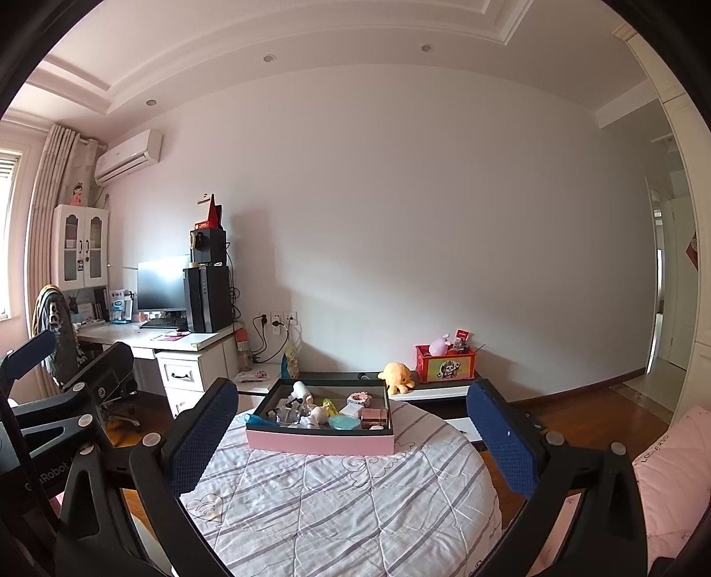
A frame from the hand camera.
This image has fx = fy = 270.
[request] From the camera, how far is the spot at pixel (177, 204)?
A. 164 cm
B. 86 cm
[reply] A
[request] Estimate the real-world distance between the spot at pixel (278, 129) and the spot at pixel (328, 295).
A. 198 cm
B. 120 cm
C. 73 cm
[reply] B
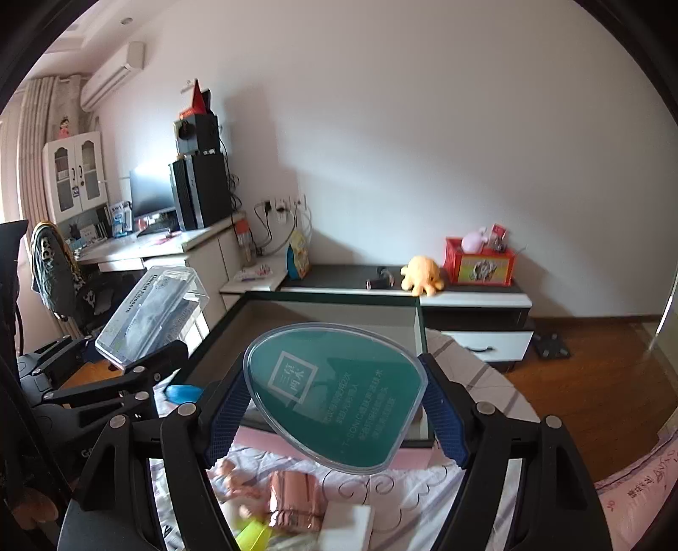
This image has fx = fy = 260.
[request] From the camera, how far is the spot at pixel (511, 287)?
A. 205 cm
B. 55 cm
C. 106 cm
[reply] C
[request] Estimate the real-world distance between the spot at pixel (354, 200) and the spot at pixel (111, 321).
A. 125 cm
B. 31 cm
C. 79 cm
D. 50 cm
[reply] A
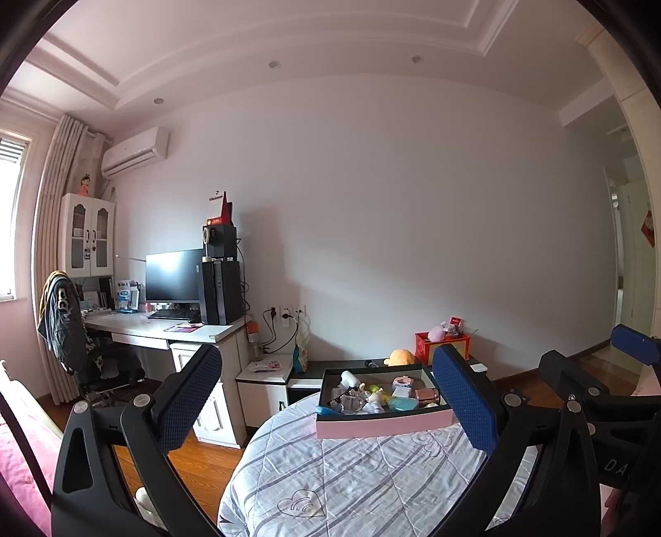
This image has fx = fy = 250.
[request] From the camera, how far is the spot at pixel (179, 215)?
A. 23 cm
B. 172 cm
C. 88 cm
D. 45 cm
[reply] B
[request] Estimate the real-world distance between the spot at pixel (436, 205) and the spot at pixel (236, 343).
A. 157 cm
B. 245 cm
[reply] A
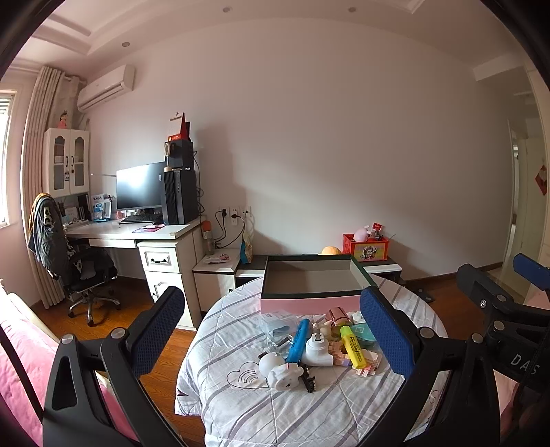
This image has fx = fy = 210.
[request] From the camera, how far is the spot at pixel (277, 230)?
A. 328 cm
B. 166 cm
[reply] B
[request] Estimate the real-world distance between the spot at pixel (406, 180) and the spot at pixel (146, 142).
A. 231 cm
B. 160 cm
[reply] A
